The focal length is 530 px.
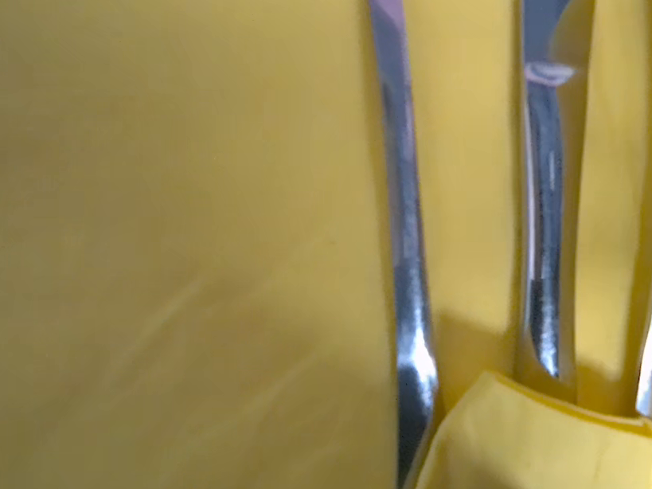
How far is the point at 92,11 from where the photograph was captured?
7.2 centimetres

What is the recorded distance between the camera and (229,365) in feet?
0.27

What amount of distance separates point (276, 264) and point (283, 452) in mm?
27

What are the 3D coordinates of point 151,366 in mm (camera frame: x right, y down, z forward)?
(-21, 15, 82)

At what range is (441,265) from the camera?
8.3 cm

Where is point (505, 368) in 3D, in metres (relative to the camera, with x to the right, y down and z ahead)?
(0.031, 0.020, 0.088)

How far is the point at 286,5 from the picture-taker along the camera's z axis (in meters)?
0.07

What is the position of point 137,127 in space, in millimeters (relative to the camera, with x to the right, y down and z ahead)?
(-21, -13, 75)

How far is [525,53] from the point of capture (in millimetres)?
77

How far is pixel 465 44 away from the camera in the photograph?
0.08 m

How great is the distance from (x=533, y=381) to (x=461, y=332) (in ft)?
0.06

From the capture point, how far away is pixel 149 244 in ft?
0.26

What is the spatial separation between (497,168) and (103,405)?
6.2 centimetres

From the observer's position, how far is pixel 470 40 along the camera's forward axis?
7.6 centimetres

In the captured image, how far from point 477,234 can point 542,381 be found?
0.03 meters

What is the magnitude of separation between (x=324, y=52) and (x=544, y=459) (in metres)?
0.07

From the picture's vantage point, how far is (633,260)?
0.285ft

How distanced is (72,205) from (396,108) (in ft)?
0.13
